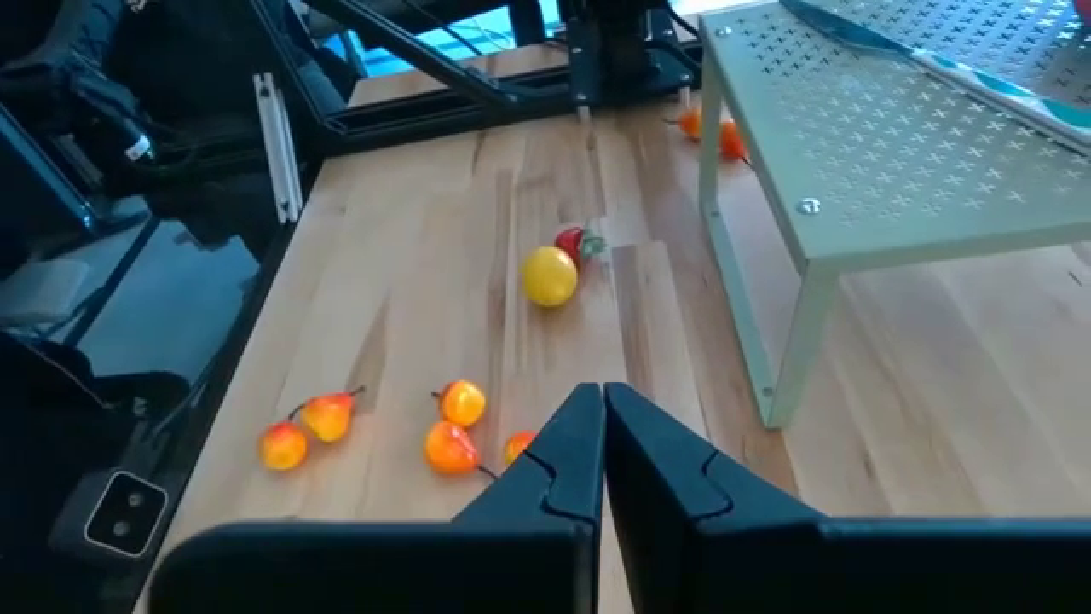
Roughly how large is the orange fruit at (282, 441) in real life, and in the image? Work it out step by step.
Physical size ≈ 3.1 cm
Endpoints: (282, 422), (282, 469)
Size in the image = 469 - 422 = 47 px
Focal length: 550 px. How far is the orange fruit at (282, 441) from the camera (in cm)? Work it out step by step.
Depth = focal length · physical size / size in the image = 550 · 3.1 / 47 = 36.3 cm
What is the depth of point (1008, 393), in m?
0.319
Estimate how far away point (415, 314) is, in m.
0.450
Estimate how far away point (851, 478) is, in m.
0.305
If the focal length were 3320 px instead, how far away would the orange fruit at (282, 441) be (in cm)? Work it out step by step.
Depth = focal length · physical size / size in the image = 3320 · 3.1 / 47 = 219.0 cm
